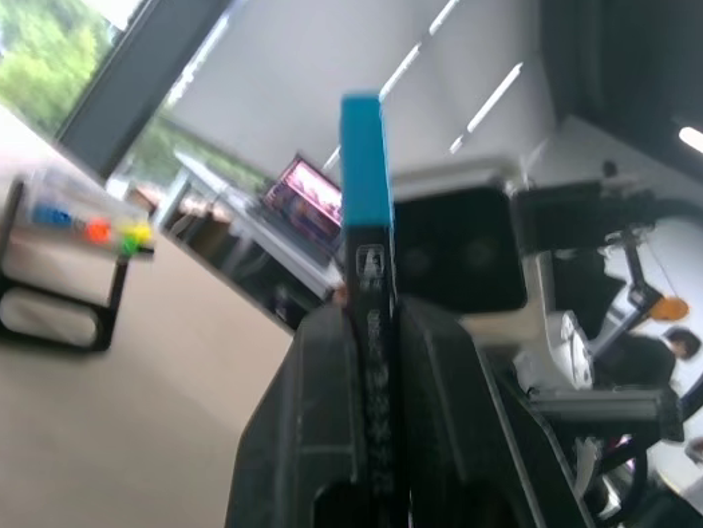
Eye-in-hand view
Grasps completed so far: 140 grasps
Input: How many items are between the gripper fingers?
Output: There is one item between the gripper fingers.
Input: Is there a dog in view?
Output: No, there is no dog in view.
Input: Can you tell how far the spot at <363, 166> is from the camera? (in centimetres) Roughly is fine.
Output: ~11 centimeters.
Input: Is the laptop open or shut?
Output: The laptop is open.
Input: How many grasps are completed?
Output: 140 grasps are completed so far.
